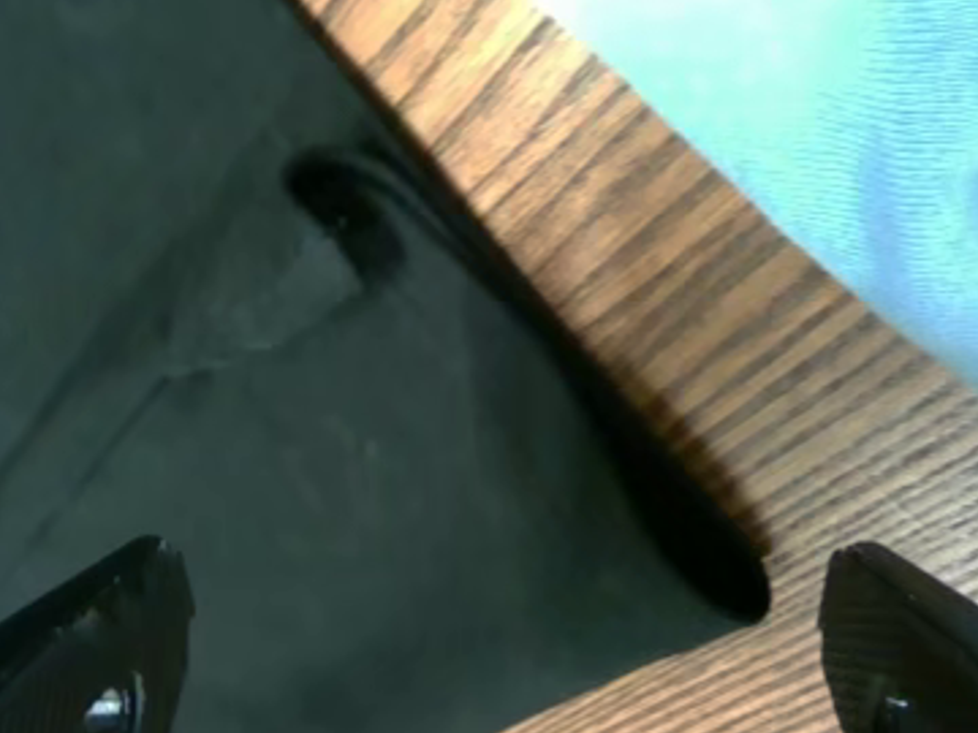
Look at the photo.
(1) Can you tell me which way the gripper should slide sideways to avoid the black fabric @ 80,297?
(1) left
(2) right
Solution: (2) right
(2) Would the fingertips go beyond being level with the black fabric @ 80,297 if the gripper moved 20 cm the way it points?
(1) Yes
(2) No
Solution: (1) Yes
